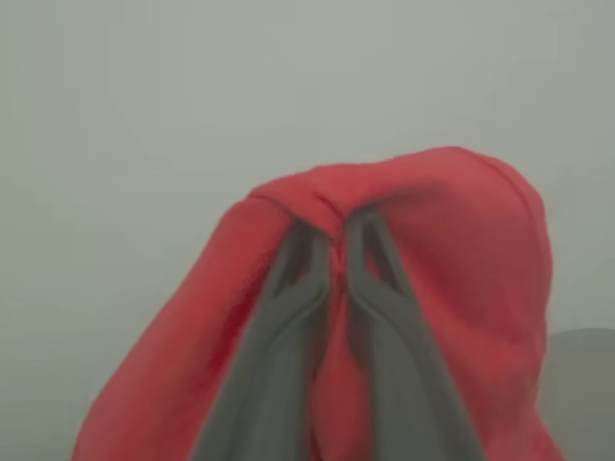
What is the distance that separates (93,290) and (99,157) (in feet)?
0.414

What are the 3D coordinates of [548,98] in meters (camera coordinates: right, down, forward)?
(0.304, -0.167, 0.604)

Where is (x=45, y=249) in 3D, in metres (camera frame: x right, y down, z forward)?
(-0.228, 0.015, 0.465)

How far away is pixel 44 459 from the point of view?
0.533m

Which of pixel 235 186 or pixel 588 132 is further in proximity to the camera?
pixel 588 132

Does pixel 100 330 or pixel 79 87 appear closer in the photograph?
pixel 79 87

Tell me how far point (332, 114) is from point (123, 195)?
0.213 metres

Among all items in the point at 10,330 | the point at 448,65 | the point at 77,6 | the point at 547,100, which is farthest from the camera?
the point at 547,100

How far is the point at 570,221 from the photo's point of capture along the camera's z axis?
0.687 metres

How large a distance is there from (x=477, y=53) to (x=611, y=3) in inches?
8.71

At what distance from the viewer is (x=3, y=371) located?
490 millimetres

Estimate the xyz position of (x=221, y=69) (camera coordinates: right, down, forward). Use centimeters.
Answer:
(-8.0, -14.8, 46.1)

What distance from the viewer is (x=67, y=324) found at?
0.495 meters

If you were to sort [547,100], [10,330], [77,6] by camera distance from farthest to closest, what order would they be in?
[547,100] → [10,330] → [77,6]

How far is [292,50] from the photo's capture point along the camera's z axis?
18.75 inches

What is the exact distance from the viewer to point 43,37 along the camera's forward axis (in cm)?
40.8

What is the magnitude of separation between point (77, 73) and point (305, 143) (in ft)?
0.694

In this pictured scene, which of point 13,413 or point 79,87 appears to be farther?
point 13,413

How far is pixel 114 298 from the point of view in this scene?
0.501 meters

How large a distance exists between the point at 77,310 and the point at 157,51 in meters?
0.249

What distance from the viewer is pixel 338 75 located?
500 mm

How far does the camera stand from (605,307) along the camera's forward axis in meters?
0.780
